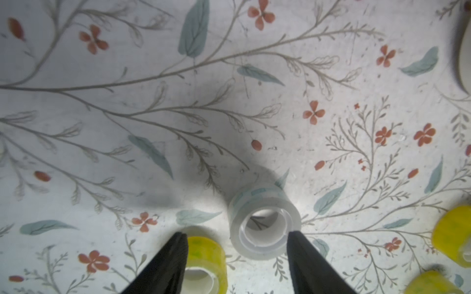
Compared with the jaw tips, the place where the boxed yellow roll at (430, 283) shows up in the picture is lower.
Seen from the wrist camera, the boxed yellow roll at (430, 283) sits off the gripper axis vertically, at 9.6 centimetres down.
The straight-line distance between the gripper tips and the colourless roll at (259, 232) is 3.4 centimetres.
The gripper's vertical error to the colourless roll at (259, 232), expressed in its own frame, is 2.1 centimetres down.
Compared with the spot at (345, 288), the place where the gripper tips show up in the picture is higher.
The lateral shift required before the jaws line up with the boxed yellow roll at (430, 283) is 19.1 centimetres right.
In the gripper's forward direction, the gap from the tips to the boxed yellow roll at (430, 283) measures 2.4 centimetres.
